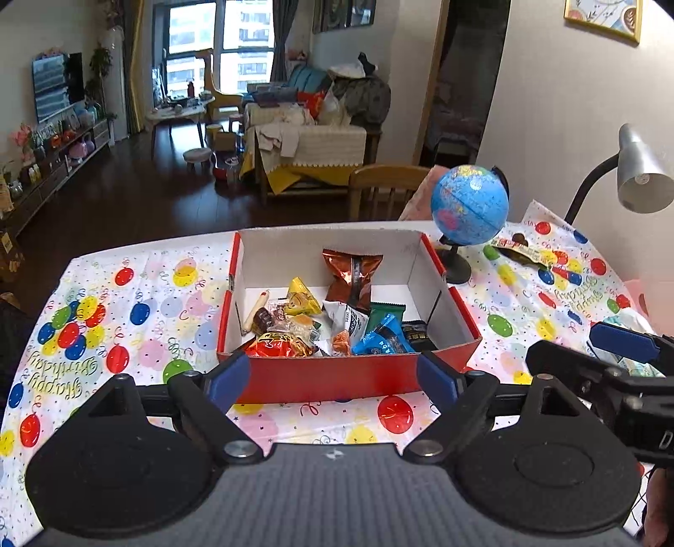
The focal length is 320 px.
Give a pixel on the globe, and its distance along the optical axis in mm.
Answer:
(470,206), 449 mm

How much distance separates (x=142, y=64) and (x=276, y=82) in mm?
2100

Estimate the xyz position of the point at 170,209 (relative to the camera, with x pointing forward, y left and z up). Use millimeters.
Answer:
(2119, 1233, 531)

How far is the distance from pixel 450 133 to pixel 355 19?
5.613ft

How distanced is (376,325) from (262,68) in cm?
489.2

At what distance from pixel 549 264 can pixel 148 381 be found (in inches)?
32.38

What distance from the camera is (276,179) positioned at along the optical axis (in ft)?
6.614

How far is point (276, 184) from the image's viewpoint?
2.035 metres

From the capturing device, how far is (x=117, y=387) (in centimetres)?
7.6

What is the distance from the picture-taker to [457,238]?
0.503 metres

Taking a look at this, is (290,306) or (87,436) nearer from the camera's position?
(87,436)

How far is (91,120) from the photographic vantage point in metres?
2.633

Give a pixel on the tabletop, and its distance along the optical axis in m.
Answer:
(126,294), 0.453 m

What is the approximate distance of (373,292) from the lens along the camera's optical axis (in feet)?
1.703

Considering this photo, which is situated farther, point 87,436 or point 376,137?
point 376,137

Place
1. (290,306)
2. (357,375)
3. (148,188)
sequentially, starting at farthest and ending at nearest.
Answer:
(148,188), (290,306), (357,375)

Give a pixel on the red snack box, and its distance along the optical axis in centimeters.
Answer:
(337, 374), 31.3 centimeters

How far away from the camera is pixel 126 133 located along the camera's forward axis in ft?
11.507

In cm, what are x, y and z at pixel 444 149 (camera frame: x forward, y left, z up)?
(320.2, -125.7, 147.7)

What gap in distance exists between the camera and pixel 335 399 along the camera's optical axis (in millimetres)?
364
